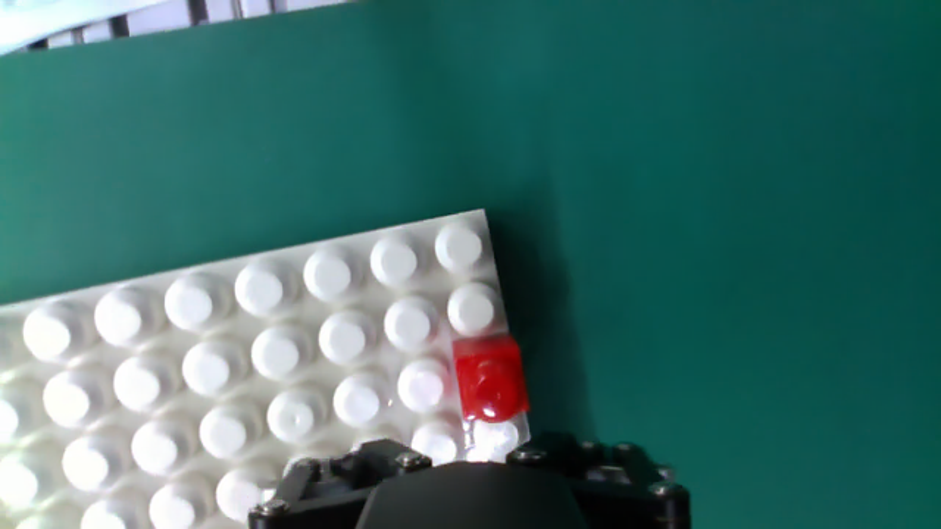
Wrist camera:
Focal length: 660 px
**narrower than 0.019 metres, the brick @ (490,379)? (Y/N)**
N

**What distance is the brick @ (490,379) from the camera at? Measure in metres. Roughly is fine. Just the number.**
0.31

